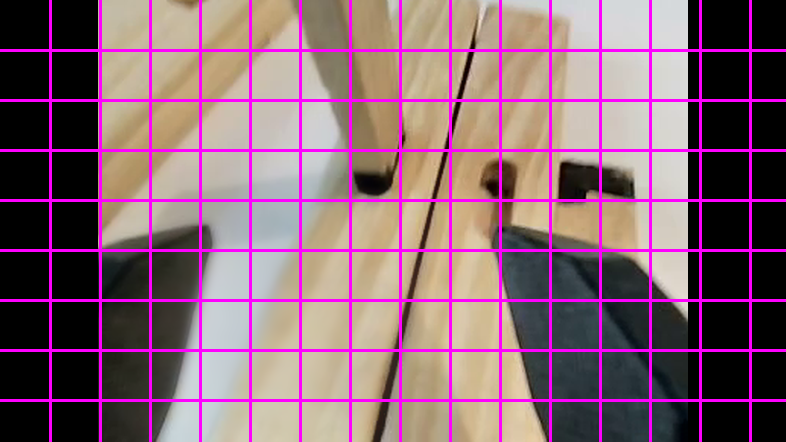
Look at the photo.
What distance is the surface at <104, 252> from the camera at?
6.8 cm

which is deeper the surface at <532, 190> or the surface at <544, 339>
the surface at <532, 190>

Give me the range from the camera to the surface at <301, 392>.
10.0 cm

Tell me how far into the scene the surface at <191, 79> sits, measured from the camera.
16.2 cm

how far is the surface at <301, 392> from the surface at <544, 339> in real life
5.3 cm

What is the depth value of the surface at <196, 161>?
16.9 cm

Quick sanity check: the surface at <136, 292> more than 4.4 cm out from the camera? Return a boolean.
true

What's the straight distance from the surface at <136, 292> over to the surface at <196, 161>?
11.5 cm

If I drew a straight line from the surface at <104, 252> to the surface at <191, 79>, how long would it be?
11.3 cm

